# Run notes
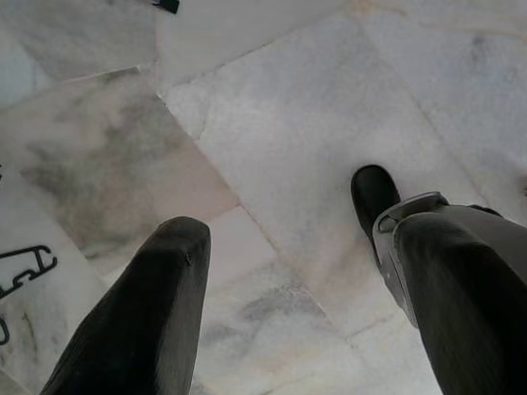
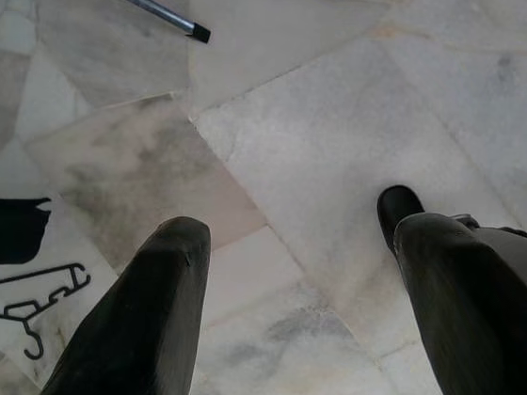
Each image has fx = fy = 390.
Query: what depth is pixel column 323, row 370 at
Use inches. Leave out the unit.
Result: 26
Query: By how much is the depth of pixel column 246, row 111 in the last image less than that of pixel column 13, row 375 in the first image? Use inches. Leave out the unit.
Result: 6
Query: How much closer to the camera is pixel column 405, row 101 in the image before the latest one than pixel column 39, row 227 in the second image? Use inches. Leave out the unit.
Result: 7
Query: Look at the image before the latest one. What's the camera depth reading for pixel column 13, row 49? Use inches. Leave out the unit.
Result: 27
